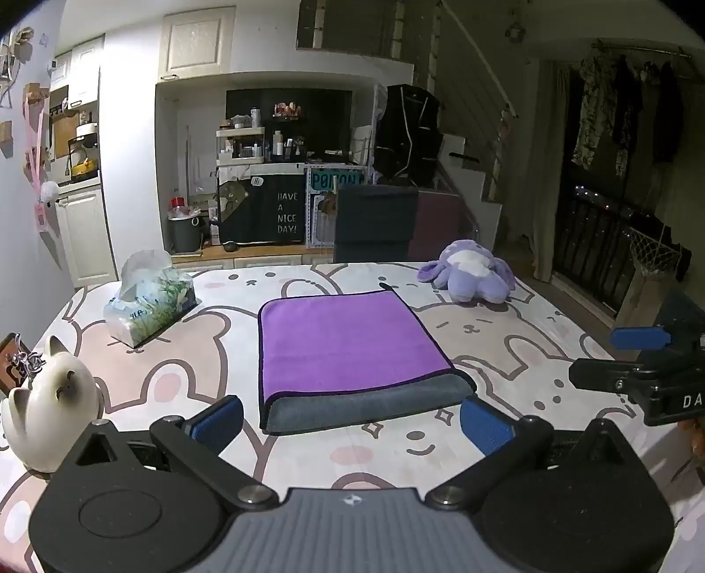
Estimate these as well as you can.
(1) depth of the purple plush toy at (471, 271)
Give it in centimeters. Reply in plain English.
Solution: The camera is 69.6 centimeters from the purple plush toy at (471, 271).
(2) Depth estimate for the tissue pack at (147, 300), please. Give it in centimeters. Reply in plain English.
Solution: 49.4 centimeters or so.
(3) If I'm looking through this camera, how far away is point (540, 447) (centimeters)? Reply in plain English.
Solution: I'd estimate 7.7 centimeters.
(4) Does the purple towel at (347, 339) or point (395, 194) sit farther from the camera? Reply in plain English.
Solution: Point (395, 194).
(5) Which of point (386, 226) and the bunny-print table at (185, 366) is at the front, depth-wise? Reply in plain English.
Solution: The bunny-print table at (185, 366) is closer to the camera.
(6) what's the real distance the purple towel at (347, 339) to point (395, 194)
Give it in centimeters. Reply in plain English.
Solution: Looks like 103.0 centimeters.
